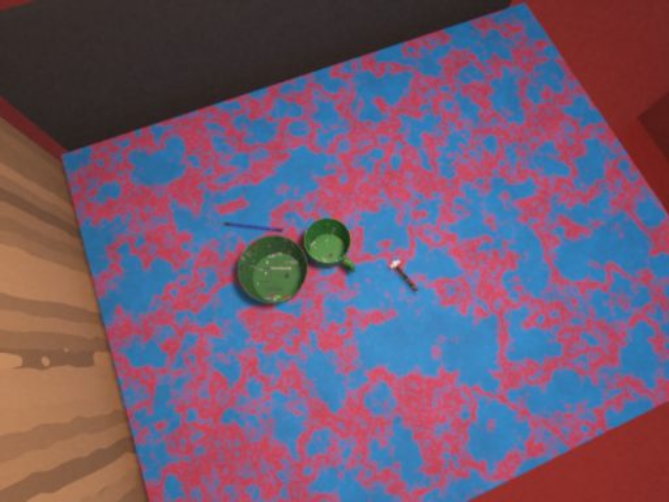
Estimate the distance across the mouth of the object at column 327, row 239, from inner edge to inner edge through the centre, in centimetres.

9.0 centimetres

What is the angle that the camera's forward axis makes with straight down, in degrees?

16 deg

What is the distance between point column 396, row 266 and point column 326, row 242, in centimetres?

16.0 centimetres

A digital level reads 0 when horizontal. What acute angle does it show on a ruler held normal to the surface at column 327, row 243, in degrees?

90 deg

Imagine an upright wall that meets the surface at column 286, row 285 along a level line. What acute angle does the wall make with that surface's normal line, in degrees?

0 deg

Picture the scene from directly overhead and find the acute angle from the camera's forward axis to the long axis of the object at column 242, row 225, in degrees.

88 deg

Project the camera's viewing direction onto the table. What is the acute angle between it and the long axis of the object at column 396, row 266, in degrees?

42 deg

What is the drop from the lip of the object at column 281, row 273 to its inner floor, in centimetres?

8.5 centimetres

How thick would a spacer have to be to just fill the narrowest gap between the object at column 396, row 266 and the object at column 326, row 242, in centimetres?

7.8 centimetres

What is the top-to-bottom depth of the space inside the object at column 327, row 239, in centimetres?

8.2 centimetres

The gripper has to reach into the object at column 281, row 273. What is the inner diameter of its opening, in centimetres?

13.1 centimetres

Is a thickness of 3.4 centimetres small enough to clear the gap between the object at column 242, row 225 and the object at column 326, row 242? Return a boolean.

True

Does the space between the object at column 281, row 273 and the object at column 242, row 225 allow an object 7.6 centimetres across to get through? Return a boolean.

False

